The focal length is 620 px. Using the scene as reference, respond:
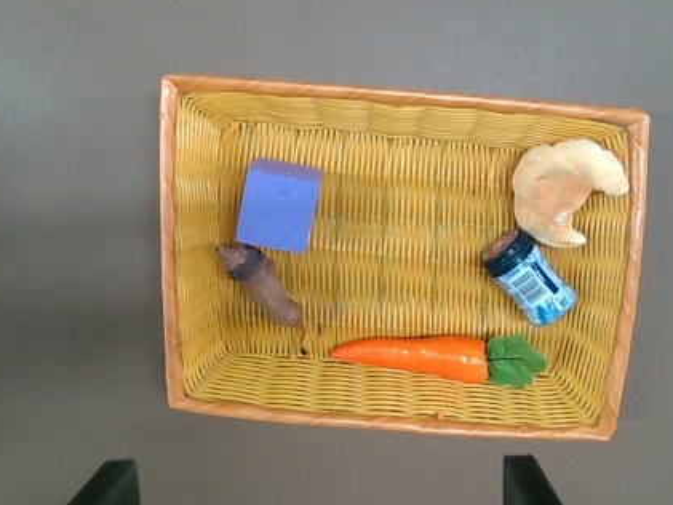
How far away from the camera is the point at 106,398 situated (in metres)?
0.612

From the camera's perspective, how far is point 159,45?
556 mm

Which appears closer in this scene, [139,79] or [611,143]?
[611,143]

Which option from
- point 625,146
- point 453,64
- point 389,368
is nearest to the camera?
point 625,146

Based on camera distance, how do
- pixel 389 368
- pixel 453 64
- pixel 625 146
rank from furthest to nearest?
pixel 389 368 > pixel 453 64 > pixel 625 146

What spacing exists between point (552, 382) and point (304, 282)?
25.1 cm

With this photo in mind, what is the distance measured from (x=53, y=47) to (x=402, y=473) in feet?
1.687

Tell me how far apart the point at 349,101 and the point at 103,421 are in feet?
1.284

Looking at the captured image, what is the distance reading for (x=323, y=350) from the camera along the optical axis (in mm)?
589

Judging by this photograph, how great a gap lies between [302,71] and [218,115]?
0.086 meters

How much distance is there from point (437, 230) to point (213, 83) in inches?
9.17

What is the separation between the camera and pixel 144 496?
62.5cm

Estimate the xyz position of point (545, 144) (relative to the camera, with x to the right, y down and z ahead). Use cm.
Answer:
(17.5, -9.0, 50.7)

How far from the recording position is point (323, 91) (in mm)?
488

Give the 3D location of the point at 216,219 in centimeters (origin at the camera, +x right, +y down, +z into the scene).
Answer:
(-10.8, -3.0, 56.5)

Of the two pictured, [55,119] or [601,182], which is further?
[55,119]

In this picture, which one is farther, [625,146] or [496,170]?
[496,170]

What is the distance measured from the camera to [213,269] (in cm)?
56.8

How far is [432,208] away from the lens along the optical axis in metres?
0.561

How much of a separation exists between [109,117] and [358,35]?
23.8cm

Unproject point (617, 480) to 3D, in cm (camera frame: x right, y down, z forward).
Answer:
(27.7, 22.4, 59.8)

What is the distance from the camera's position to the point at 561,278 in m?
0.561

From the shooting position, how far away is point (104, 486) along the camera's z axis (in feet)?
0.446
